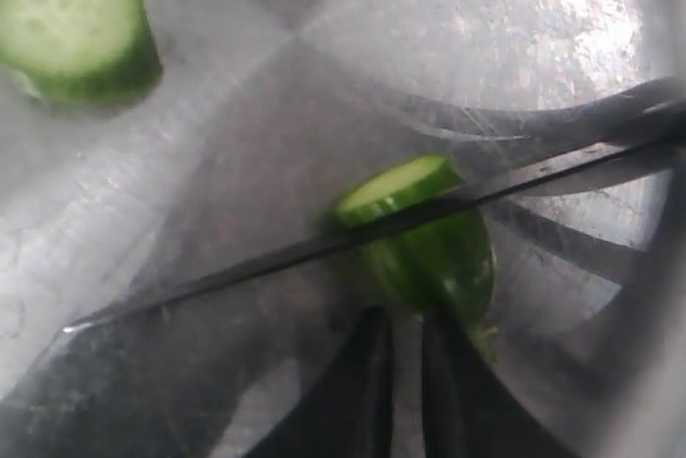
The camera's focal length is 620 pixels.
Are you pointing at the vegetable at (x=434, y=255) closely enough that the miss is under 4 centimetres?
yes

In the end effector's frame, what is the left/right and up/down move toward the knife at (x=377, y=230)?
You'd move 6 millimetres left and 23 millimetres up.

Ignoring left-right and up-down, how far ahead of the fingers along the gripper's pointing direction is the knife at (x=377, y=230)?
Still 7 millimetres.

